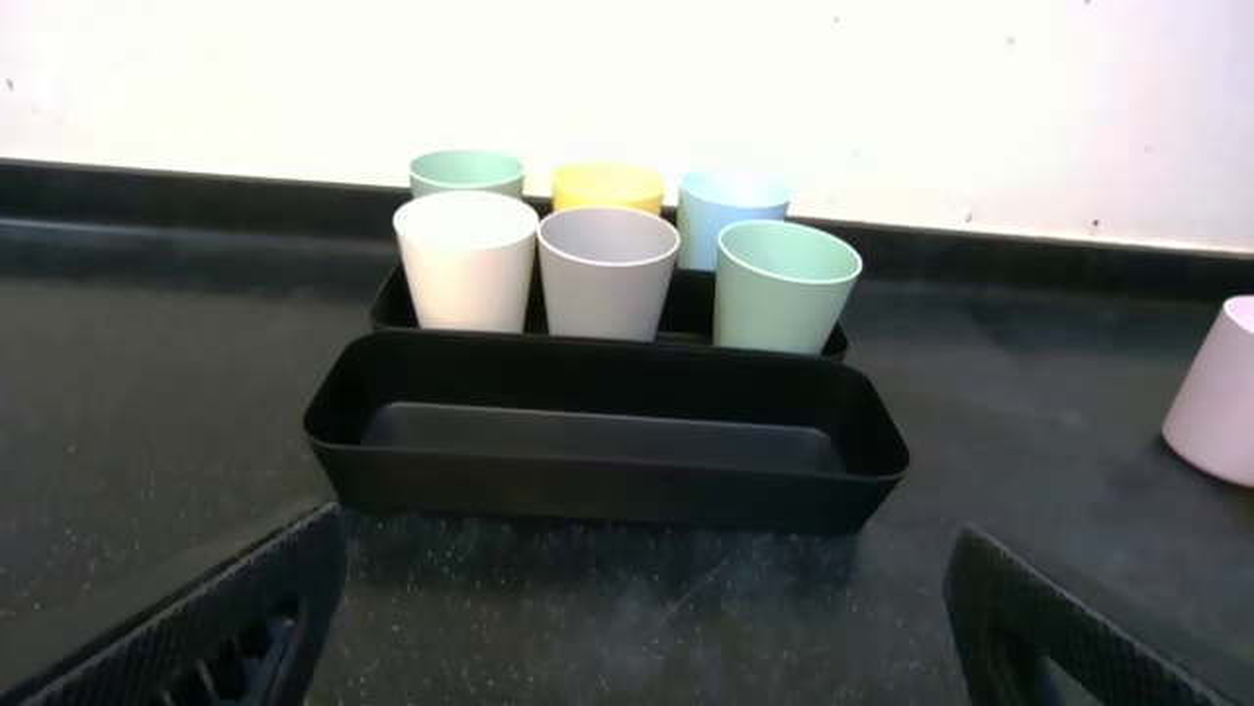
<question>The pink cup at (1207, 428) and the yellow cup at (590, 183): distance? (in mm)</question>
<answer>401 millimeters.</answer>
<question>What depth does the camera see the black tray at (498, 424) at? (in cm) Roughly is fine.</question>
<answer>35 centimeters.</answer>
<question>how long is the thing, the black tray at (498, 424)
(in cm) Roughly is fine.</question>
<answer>28 centimeters.</answer>
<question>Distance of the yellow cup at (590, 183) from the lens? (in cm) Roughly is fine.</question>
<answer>44 centimeters.</answer>
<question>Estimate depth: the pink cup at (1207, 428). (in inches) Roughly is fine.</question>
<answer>14 inches.</answer>
